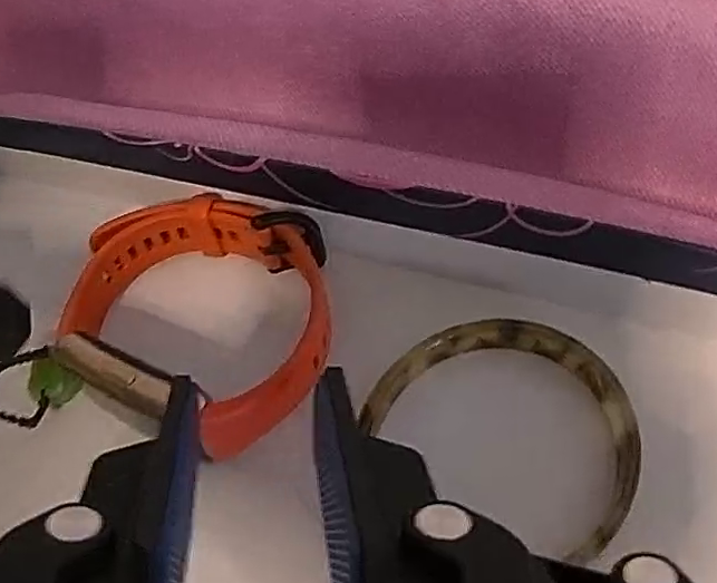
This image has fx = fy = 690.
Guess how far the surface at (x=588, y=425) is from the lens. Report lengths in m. 0.145 m
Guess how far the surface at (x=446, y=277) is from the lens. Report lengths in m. 0.163 m
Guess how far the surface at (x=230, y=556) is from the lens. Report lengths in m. 0.142 m
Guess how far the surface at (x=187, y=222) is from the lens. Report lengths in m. 0.173 m
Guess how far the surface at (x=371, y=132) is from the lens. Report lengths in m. 0.232 m
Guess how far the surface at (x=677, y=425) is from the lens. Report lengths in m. 0.142 m
